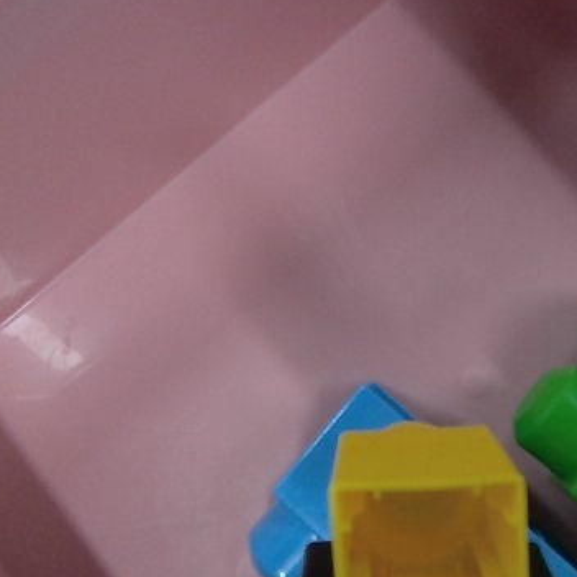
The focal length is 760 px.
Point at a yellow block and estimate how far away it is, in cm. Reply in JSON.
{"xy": [427, 500], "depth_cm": 14.1}
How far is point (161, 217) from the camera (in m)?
0.248
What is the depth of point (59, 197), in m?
0.213
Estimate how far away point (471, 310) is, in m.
0.238
